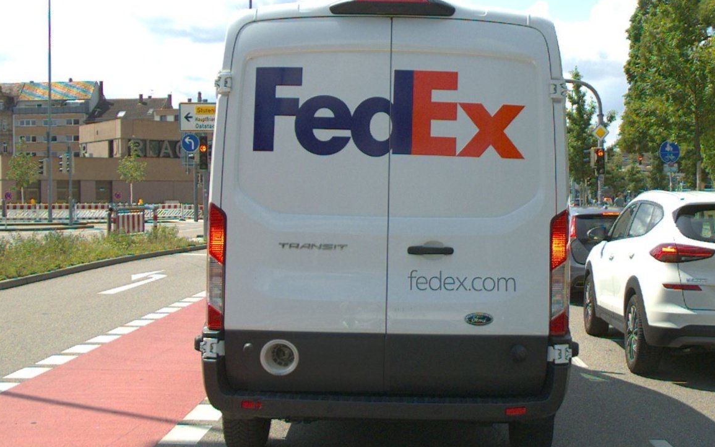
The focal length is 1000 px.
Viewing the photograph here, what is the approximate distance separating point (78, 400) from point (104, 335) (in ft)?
11.6

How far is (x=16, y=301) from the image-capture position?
14.6 m

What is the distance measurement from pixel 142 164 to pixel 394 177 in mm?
70159

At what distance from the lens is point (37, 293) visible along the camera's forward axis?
15889 mm

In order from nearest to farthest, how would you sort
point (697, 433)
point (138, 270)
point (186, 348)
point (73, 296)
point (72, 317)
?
1. point (697, 433)
2. point (186, 348)
3. point (72, 317)
4. point (73, 296)
5. point (138, 270)

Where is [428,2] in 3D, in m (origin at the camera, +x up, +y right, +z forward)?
(1.09, 0.36, 5.13)

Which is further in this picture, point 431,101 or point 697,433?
point 697,433

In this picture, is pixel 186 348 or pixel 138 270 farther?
pixel 138 270

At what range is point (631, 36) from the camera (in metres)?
69.9

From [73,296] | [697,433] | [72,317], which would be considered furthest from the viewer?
[73,296]

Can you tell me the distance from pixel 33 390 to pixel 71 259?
1356 centimetres

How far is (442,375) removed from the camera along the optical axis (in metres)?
5.08

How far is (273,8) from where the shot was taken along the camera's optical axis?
5338mm

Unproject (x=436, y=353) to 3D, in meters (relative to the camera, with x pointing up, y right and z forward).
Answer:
(-0.63, 0.40, 5.07)

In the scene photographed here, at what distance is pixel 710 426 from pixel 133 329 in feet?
23.3

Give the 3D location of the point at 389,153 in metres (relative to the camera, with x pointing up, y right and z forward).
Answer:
(0.35, 0.17, 5.17)

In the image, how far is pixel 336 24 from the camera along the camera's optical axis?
523 centimetres

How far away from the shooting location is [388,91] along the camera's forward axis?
5231 millimetres

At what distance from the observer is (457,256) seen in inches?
203

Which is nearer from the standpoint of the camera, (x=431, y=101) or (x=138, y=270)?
(x=431, y=101)

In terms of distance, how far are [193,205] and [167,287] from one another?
53.8 meters

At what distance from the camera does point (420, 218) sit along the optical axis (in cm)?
516

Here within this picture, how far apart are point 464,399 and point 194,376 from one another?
418 cm
